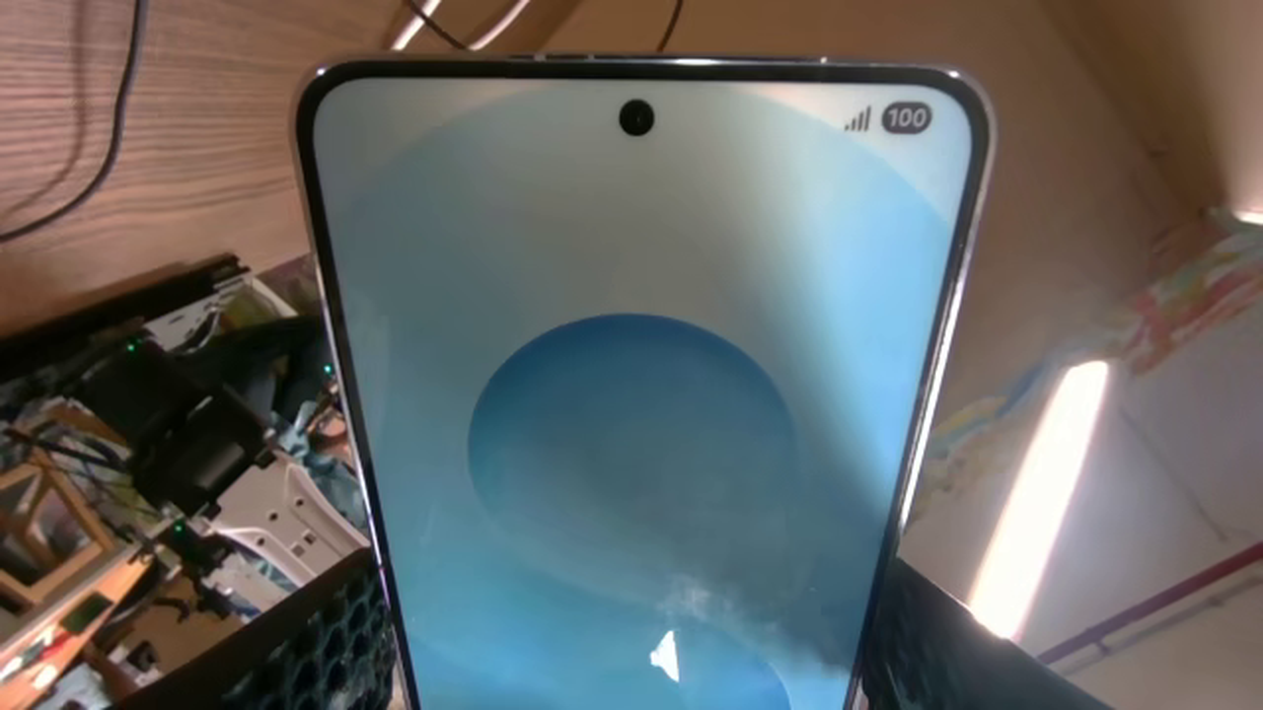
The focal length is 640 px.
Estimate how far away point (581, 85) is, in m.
0.065
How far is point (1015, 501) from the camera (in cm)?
220.7
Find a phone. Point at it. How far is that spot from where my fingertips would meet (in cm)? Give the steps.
Where the fingertips would meet: at (626, 583), depth ≈ 9.5 cm
Phone: at (642, 243), depth ≈ 7.2 cm
Ahead = object depth − fingertip depth = 7.2 − 9.5 = -2.3 cm
Right of the fingertips ≈ 0.2 cm
Down from the fingertips ≈ -4.6 cm
Distance = √(ahead² + right² + down²) = √((-2.3)² + 0.2² + (-4.6)²) = 5.1 cm
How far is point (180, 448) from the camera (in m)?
0.447
